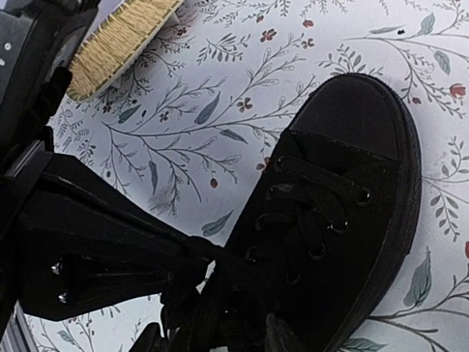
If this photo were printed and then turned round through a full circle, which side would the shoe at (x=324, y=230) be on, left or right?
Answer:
right
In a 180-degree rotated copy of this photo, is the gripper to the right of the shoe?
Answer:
yes
